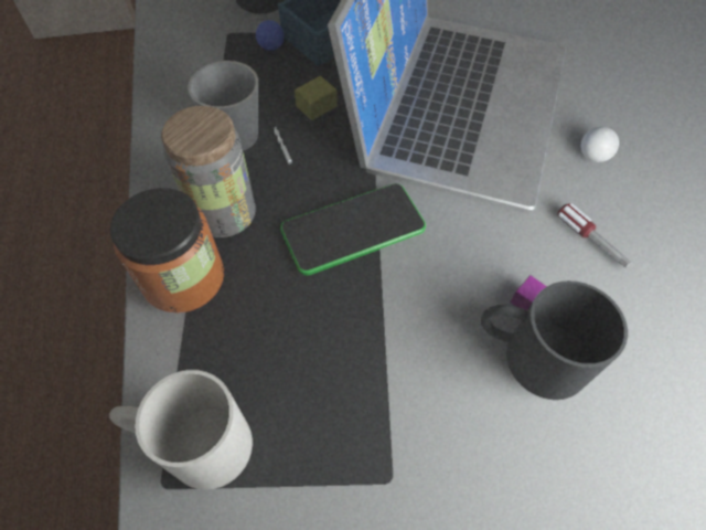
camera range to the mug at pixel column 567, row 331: 56.9 cm
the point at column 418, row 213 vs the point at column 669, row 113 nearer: The point at column 418, row 213
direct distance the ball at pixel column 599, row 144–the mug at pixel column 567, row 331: 24.5 cm
